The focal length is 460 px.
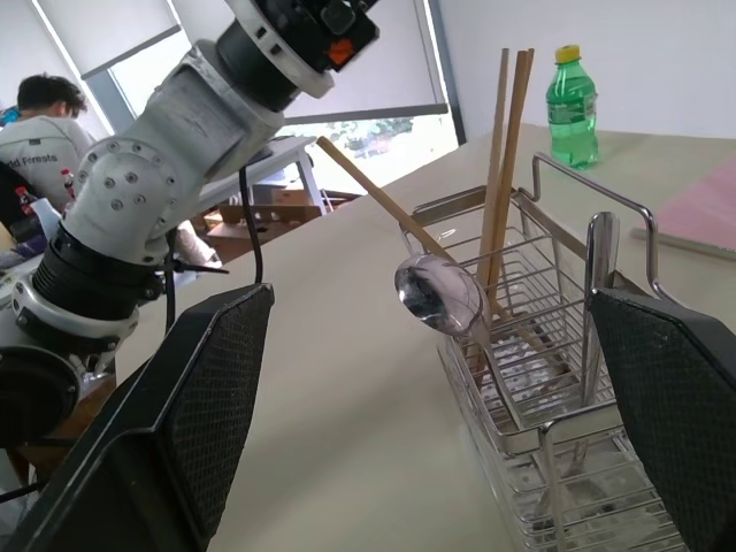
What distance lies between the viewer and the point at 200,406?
0.064 m

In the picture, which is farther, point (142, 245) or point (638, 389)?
point (142, 245)

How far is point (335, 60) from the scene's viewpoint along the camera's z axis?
221 millimetres

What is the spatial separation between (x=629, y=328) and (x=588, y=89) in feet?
2.066

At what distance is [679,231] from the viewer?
1.471 feet

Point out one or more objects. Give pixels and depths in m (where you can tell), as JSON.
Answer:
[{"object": "metal spoon", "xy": [438, 292], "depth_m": 0.216}, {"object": "person", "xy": [45, 116]}]

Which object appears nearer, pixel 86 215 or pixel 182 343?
pixel 182 343

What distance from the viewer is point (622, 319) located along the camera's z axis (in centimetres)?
8.8

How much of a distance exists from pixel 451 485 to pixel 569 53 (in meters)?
0.559

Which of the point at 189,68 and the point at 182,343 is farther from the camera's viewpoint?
the point at 189,68

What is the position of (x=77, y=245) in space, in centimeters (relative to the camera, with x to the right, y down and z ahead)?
(-15.0, -1.6, 23.7)

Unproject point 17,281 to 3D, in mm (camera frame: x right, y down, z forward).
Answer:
(-189, 3, 247)

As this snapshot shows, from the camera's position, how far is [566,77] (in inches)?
23.60

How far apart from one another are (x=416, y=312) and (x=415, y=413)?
0.179 metres

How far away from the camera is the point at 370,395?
1.311 ft

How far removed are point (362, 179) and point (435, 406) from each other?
0.645 ft

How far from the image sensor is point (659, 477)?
0.249ft

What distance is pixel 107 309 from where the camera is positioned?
0.253 metres
